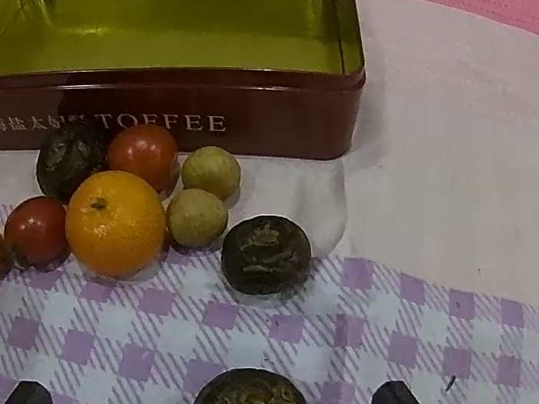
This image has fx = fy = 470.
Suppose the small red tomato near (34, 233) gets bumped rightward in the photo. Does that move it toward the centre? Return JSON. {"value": "yes"}
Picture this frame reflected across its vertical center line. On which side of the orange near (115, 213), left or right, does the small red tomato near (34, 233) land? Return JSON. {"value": "right"}
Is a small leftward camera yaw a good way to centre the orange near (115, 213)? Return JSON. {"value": "yes"}
